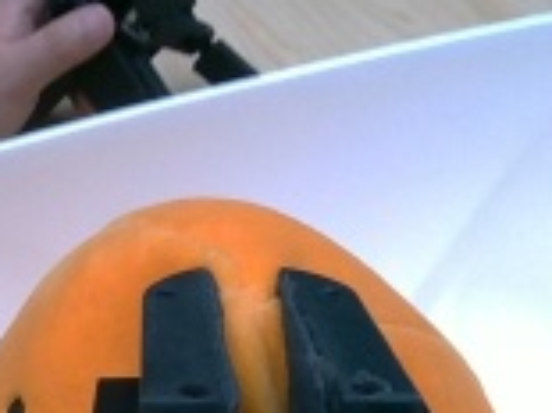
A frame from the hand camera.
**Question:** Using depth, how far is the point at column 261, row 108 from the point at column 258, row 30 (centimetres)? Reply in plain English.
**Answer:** The point at column 261, row 108 and the point at column 258, row 30 sit about 32.6 cm from each other.

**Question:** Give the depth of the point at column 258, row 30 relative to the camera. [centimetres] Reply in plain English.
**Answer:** In this image, the depth of the point at column 258, row 30 is roughly 54.5 cm.

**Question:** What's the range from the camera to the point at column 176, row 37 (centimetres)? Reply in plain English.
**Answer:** Measured from the camera, the point at column 176, row 37 is 43.0 cm away.

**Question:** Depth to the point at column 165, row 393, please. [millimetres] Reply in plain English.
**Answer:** The distance from the camera to the point at column 165, row 393 is 74 mm.

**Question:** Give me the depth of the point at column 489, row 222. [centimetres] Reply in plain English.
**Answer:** The point at column 489, row 222 lies at roughly 31.6 cm from the camera.

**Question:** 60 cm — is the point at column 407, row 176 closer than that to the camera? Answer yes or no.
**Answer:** yes

